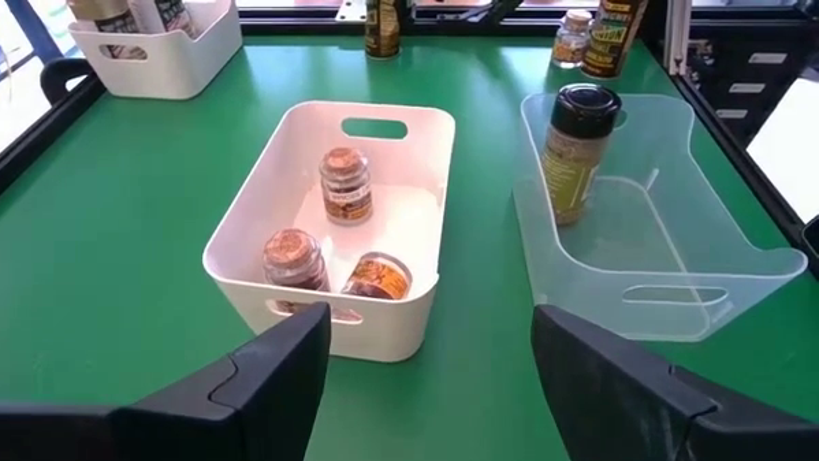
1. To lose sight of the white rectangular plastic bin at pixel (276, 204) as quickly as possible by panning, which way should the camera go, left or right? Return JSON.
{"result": "right"}
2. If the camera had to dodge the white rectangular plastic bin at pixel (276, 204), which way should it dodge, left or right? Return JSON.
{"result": "right"}
